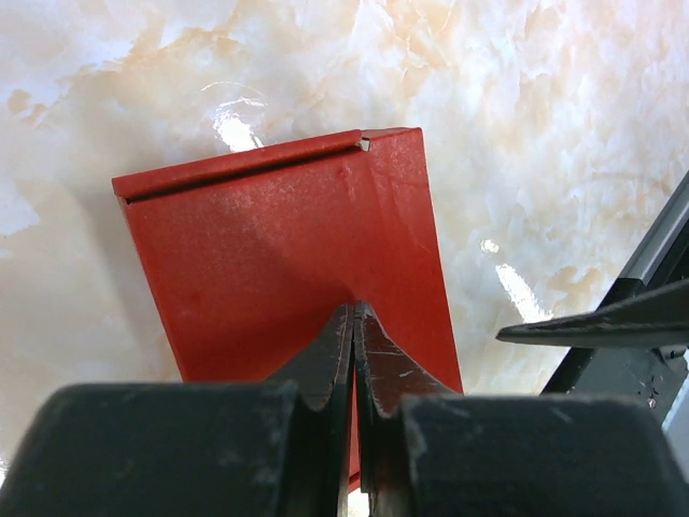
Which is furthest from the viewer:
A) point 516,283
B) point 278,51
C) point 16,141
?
point 516,283

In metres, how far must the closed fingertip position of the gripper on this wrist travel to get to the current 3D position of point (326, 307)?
0.012

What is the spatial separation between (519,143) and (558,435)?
222 millimetres

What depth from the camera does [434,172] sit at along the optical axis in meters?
0.198

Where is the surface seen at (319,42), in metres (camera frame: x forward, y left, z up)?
(0.163, 0.012, 0.085)

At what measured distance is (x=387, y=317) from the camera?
15.5 cm

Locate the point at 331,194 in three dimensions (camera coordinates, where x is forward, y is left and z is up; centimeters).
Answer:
(13.9, 0.6, 2.1)

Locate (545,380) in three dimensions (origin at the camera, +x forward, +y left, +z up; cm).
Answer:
(25.7, -12.0, -7.5)

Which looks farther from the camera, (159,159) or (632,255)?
(632,255)

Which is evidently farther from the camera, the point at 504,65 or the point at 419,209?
the point at 504,65

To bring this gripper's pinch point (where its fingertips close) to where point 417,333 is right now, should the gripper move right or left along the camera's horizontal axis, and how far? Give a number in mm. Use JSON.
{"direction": "right", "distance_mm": 25}

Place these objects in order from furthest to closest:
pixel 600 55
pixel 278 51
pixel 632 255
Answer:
pixel 632 255, pixel 600 55, pixel 278 51

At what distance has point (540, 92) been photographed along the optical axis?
231 mm

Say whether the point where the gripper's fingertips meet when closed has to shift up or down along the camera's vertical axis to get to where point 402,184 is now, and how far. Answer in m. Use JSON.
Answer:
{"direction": "up", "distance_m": 0.046}

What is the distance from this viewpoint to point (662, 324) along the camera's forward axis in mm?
140

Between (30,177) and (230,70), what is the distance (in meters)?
0.072

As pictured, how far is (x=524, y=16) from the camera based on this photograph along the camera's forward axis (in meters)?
0.219

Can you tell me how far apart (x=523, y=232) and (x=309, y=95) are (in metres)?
0.142

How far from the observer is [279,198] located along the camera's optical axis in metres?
0.130

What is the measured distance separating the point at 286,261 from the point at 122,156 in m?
0.063

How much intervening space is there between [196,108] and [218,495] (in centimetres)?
14.0

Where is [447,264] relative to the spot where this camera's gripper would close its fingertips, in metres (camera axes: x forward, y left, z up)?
(0.058, -0.047, 0.017)

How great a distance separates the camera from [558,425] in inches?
1.25

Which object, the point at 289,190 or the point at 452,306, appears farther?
the point at 452,306

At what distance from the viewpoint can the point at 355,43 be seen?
0.171m

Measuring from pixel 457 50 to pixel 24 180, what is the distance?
0.182m

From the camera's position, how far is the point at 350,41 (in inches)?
6.69
